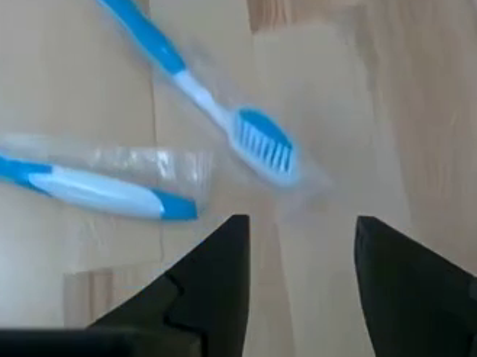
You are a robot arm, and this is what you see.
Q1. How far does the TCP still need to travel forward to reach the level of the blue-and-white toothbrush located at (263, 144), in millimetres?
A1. approximately 56 mm

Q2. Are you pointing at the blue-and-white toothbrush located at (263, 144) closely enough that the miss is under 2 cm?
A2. yes

